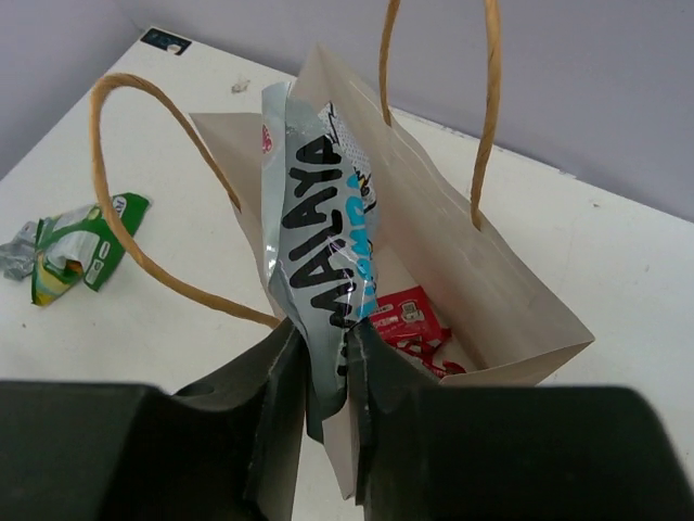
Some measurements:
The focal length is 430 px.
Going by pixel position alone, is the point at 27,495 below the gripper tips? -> yes
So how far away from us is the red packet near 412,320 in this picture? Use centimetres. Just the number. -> 41.2
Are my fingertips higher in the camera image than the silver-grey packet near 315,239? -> no
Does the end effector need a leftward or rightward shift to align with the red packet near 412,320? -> right
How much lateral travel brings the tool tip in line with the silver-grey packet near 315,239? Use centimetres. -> left: 0.3
